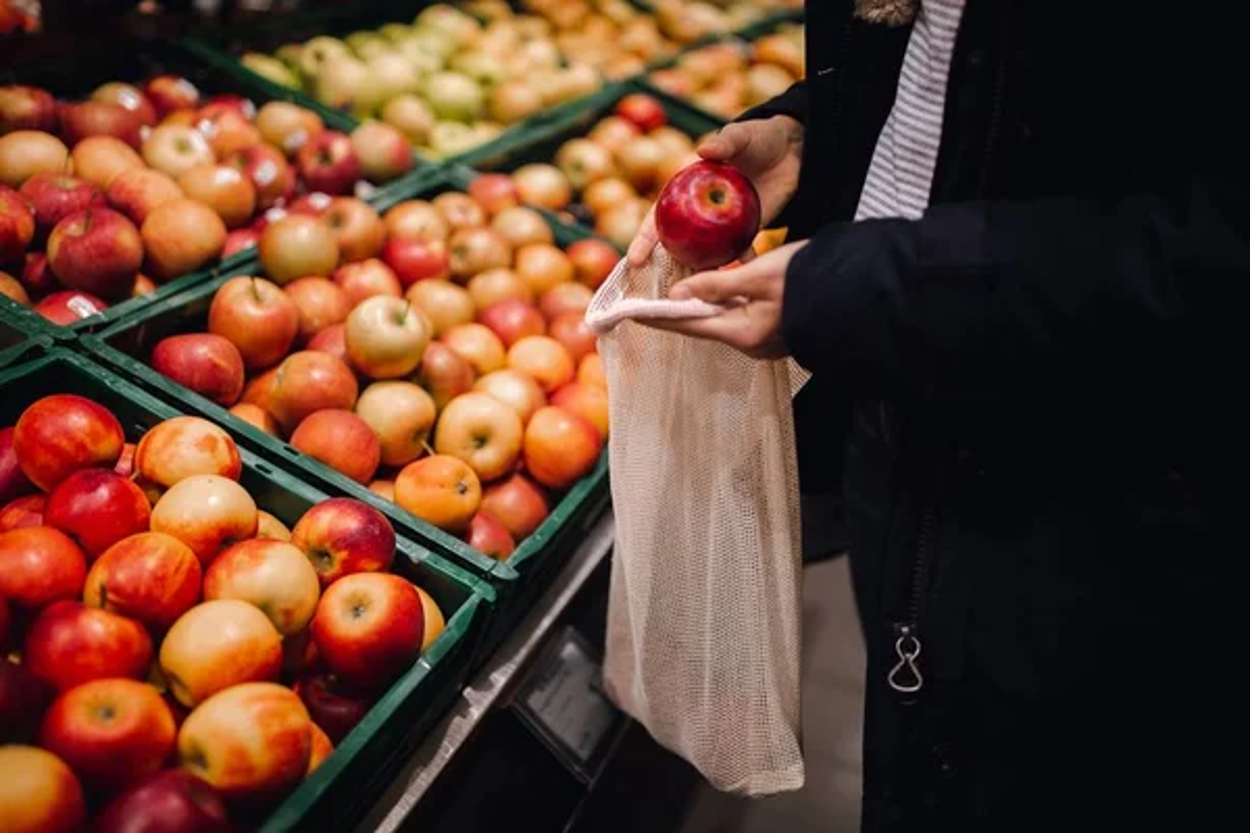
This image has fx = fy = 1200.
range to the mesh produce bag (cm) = 84.2
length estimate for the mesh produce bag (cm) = 38.2
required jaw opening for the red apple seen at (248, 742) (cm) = 7.8
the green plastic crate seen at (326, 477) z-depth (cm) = 90.2
